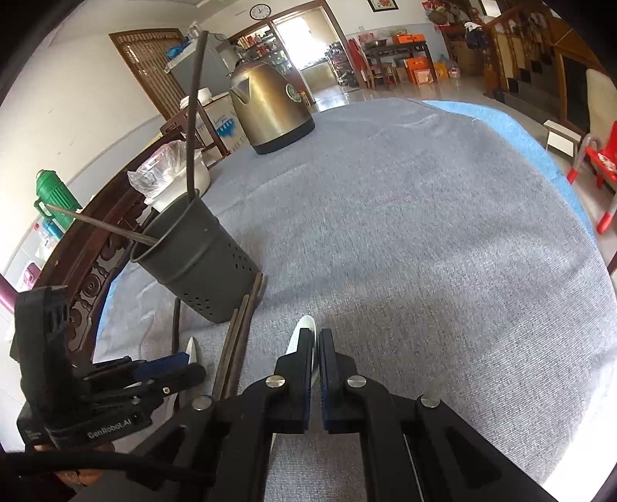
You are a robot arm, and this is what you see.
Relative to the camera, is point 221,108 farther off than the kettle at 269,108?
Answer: yep
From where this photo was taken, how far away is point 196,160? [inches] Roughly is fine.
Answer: From where the picture was taken, point 196,160 is about 17 inches away.
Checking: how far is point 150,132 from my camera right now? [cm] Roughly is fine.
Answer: The depth of point 150,132 is 154 centimeters.
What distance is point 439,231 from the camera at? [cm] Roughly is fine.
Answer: Point 439,231 is at a depth of 17 centimeters.
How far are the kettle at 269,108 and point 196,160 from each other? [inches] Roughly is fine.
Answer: Going straight from the kettle at 269,108 to point 196,160 covers 8 inches.
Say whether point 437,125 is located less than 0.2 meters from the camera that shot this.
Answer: nope
